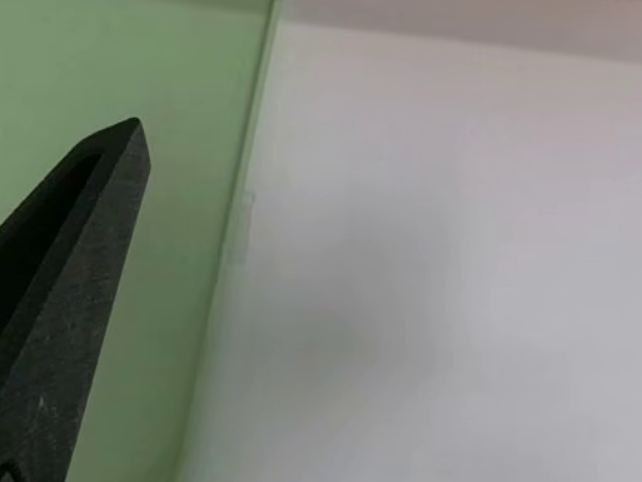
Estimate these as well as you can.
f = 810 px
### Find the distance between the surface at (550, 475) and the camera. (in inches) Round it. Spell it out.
twelve inches

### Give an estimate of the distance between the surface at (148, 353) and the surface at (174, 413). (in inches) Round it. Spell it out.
one inch

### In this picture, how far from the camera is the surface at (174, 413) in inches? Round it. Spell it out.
twelve inches

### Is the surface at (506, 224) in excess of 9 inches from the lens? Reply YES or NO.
YES

